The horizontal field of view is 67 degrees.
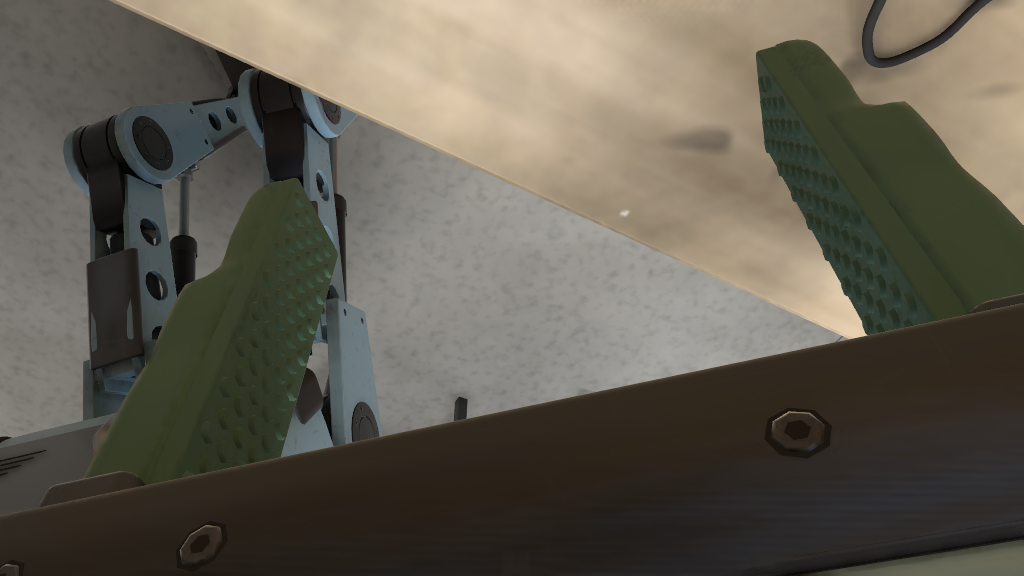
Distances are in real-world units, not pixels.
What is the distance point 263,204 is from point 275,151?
74.2 centimetres

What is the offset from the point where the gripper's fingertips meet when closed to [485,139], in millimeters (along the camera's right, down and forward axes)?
(-18, -59, 289)

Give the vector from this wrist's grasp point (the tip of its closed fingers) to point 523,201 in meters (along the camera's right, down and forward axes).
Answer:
(0.019, -0.142, 1.346)

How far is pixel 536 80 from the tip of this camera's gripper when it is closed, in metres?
0.281

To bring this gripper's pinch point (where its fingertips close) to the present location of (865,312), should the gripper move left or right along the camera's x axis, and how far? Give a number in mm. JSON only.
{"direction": "right", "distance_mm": 45}

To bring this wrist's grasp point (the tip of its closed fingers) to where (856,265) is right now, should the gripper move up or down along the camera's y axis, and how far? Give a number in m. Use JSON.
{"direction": "down", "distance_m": 0.022}

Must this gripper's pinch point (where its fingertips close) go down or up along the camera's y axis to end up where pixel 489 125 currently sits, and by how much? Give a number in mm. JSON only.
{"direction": "up", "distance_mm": 66}

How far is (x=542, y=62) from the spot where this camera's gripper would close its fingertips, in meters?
0.278

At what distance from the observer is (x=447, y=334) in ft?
5.606

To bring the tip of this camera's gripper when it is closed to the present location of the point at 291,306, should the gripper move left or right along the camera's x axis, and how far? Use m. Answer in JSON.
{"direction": "left", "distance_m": 0.042}

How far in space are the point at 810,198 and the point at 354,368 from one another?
713 mm

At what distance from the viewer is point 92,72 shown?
1.329 meters

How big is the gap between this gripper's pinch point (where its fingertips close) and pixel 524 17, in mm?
271

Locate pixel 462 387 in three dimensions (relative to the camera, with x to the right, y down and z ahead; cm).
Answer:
(-11.6, 23.3, 181.2)

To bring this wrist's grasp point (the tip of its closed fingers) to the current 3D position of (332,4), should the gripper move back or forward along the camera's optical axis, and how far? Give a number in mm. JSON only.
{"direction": "forward", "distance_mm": 241}

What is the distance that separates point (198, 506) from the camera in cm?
7.1

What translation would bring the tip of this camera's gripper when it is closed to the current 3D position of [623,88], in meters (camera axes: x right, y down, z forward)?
(0.057, -0.084, 0.270)

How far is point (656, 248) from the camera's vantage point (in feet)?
1.602

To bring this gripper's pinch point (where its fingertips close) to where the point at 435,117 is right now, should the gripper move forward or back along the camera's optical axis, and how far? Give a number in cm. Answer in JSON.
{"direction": "forward", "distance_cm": 28.0}

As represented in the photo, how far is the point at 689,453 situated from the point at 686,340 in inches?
67.32
